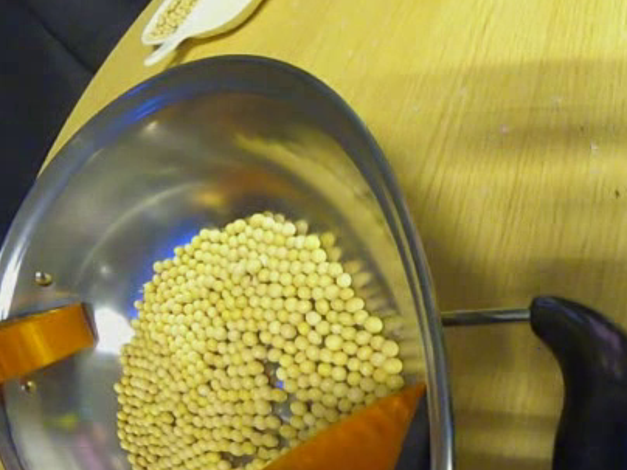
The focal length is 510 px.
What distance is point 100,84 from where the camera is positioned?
0.481 metres

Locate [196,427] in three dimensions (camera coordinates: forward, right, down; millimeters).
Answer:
(219, -64, 102)

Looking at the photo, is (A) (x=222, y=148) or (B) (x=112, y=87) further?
(B) (x=112, y=87)

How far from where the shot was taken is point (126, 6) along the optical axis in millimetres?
755

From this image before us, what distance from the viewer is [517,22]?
0.749 feet

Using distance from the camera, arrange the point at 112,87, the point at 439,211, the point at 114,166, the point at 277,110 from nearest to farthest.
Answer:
the point at 277,110, the point at 439,211, the point at 114,166, the point at 112,87

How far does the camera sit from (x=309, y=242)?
226mm

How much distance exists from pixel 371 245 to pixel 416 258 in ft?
0.247

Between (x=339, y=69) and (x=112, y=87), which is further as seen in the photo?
(x=112, y=87)

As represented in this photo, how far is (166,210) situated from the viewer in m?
0.261

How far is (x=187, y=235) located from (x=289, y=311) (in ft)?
0.266

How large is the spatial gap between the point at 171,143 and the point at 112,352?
0.134 m

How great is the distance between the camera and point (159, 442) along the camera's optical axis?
0.747 ft

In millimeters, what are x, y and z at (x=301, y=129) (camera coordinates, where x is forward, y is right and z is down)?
(181, -5, -43)

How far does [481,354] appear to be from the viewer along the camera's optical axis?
0.571 feet

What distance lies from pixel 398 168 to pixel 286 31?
18.6 centimetres

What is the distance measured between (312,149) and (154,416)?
0.572 feet

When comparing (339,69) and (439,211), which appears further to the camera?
(339,69)

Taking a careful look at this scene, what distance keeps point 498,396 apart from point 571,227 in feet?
0.265

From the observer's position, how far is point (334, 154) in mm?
171

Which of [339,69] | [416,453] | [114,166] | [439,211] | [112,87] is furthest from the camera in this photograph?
[112,87]

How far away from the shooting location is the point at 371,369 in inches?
7.28

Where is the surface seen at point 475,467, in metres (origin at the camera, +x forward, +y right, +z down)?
(0.159, 0.050, 0.099)
